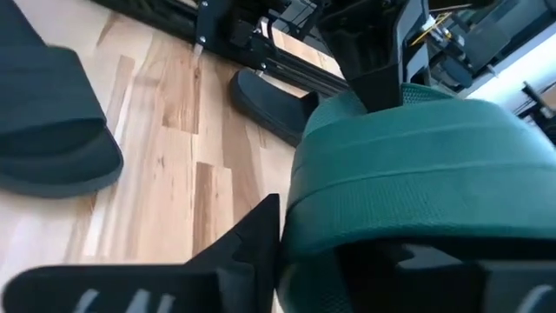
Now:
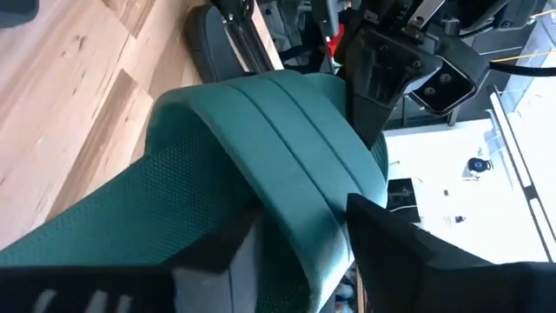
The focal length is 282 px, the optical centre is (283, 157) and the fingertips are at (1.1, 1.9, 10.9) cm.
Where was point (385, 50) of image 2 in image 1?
[347, 21]
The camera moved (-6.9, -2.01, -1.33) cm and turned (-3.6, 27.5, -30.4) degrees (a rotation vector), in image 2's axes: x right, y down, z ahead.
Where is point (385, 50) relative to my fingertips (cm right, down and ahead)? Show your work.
Match in image 1: (347, 21)
Lens distortion: small
Corrected for the turn = (347, 21) rotated by (3.6, -27.5, 30.4) degrees = (280, 22)
Disparity in x = 280 - 385 = -105 px
Pixels from centre = 280 - 283 = -3 px
Depth = (focal length * move right - pixels from centre * move ahead) / disparity = (282 * (-6.9) - (-3) * (-1.33)) / (-105) = (-1945.8 - 3.99) / (-105) = -1949.79 / (-105) = 18.6 cm
Right of the camera = (x - centre x) * depth / focal length = (385 - 283) * 18.6 / 282 = 6.7 cm
Down from the camera = (y - centre y) * depth / focal length = (50 - 157) * 18.6 / 282 = -7.1 cm
From the fingertips = (right, down, depth) - fingertips = (6.7, -7.1, 18.6) - (1.1, 1.9, 10.9) = (5.6, -9.0, 7.7) cm
If I closed now, would that point be between the fingertips? no
